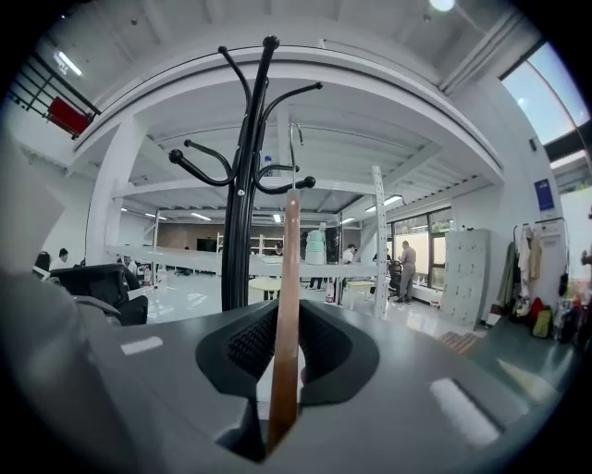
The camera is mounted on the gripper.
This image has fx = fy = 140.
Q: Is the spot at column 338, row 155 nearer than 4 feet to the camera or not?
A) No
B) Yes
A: A
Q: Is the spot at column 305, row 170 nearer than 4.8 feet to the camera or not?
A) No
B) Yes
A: A
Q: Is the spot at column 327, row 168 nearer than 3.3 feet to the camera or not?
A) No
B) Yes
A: A
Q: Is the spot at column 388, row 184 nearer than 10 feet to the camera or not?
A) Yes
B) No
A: A
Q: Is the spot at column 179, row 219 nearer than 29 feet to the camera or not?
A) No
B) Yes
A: B
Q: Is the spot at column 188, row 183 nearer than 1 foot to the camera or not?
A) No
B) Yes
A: A
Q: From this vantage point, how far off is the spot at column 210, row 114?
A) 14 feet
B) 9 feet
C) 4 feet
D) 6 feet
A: C
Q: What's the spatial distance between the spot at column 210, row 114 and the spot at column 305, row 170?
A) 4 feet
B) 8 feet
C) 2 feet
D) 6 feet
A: D
